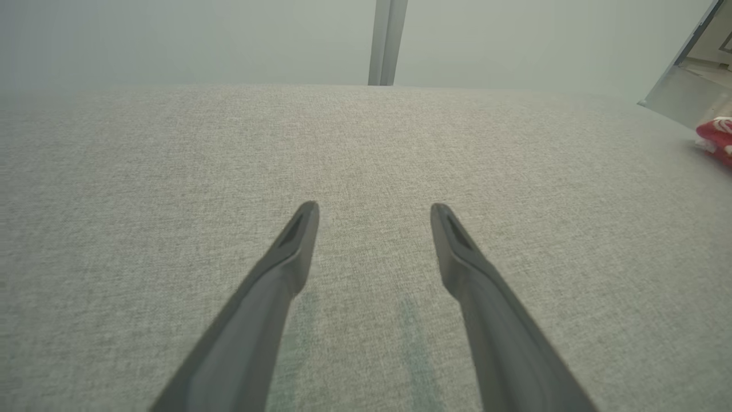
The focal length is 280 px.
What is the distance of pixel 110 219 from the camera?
5.89 inches

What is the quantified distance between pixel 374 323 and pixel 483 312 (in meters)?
0.07

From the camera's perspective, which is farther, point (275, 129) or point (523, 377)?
point (275, 129)

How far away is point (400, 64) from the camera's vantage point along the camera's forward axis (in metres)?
0.68

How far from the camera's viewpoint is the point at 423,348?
12.2 cm

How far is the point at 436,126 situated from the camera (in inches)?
10.73

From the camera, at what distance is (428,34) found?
64.7 cm

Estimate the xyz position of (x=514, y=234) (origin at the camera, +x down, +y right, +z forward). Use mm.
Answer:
(25, 94, 176)

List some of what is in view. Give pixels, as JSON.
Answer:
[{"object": "garment", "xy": [714, 141]}]

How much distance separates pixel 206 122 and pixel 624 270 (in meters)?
0.32

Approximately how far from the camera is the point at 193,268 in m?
0.14

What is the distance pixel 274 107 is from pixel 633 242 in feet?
1.02

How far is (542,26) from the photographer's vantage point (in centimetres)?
69.4

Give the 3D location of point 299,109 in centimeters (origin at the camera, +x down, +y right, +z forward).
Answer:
(-8.4, -6.6, 27.2)

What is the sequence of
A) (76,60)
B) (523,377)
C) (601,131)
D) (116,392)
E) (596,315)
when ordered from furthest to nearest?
(76,60) → (601,131) → (596,315) → (116,392) → (523,377)

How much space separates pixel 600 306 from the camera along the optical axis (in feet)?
0.48

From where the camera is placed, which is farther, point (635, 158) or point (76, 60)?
point (76, 60)

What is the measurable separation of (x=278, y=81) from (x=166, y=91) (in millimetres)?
365
